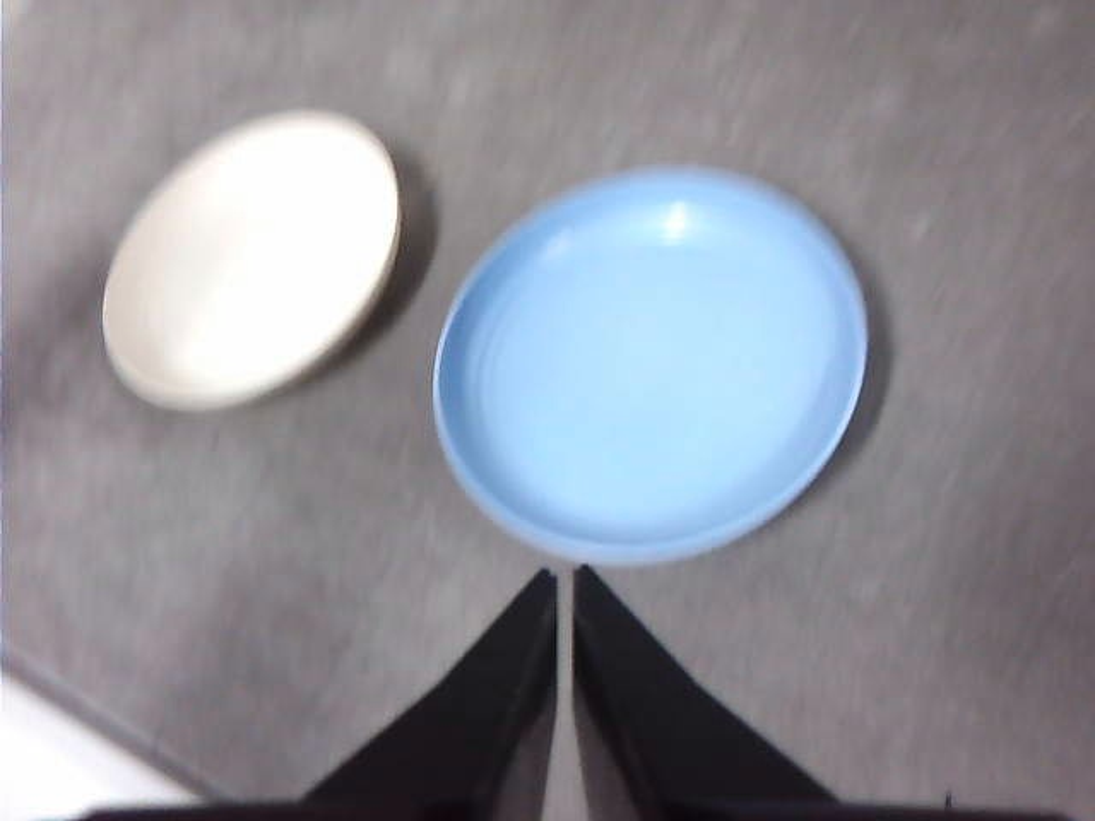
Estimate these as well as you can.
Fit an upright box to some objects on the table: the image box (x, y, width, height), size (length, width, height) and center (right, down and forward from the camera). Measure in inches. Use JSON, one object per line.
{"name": "blue plate", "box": [433, 169, 434, 395], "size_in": [7.7, 7.6, 0.9], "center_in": [1.7, -1.0, 14.4]}

